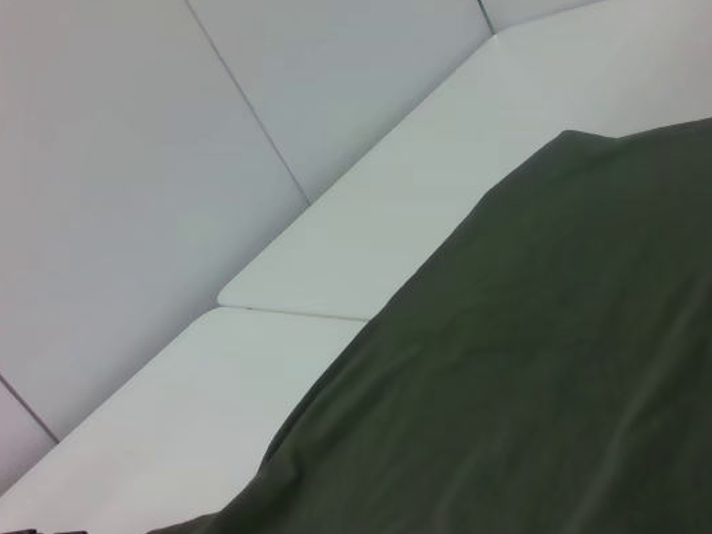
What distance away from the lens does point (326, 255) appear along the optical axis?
2.730 feet

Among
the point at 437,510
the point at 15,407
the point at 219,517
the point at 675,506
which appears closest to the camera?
the point at 675,506

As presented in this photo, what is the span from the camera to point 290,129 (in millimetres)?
985

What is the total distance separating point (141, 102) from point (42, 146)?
11.6cm

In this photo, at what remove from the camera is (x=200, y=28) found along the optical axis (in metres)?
0.892

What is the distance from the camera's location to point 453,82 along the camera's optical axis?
107.1cm

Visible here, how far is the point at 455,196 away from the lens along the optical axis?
0.780 meters

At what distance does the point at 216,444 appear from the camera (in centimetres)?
64.5

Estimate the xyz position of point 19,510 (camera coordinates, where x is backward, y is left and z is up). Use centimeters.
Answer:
(-73.3, 30.2, -21.9)

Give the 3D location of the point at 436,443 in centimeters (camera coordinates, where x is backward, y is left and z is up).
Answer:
(-50.1, -4.9, -10.8)

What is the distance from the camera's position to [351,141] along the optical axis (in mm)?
1043

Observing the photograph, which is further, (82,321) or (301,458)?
(82,321)

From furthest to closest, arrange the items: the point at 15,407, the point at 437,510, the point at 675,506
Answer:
the point at 15,407
the point at 437,510
the point at 675,506

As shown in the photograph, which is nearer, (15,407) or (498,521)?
(498,521)

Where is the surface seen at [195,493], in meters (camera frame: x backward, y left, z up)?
(-0.604, 0.119, -0.167)

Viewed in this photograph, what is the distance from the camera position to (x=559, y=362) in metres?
0.503

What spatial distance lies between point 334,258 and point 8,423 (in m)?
0.364

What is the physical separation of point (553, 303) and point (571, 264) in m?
0.042

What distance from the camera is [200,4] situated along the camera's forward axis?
88.7 centimetres

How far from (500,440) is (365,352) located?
0.178 meters

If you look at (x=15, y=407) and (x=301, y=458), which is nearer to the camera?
(x=301, y=458)

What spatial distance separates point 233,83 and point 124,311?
287 millimetres

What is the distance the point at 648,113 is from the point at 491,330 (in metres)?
0.278
